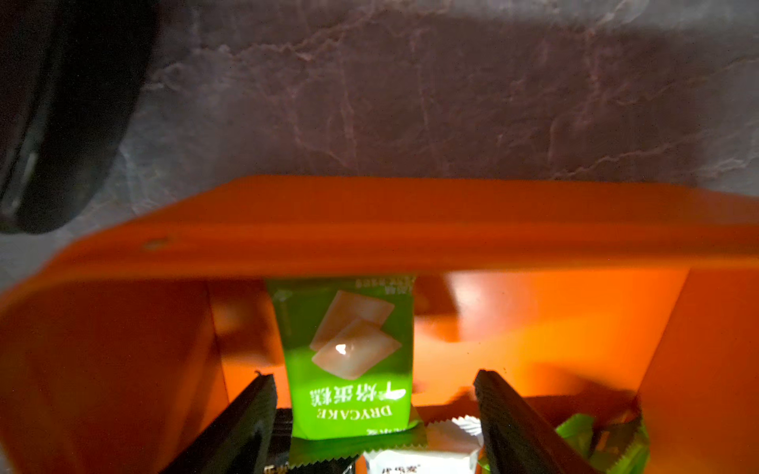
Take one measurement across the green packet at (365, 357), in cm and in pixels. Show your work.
Physical size: about 4.2 cm
Edge pixels: (285, 360), (412, 356)
Apparent size = sqrt((412 - 285)^2 + (360 - 356)^2) = 127 px
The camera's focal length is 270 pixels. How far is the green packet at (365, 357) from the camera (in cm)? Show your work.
Distance = focal length * physical size / apparent size = 270 * 4.2 / 127 = 8.9 cm
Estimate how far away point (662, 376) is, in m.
0.114
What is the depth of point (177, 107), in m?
0.079
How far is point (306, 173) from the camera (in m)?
0.087
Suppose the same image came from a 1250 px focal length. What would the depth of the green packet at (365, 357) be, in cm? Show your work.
Distance = focal length * physical size / apparent size = 1250 * 4.2 / 127 = 41.3 cm
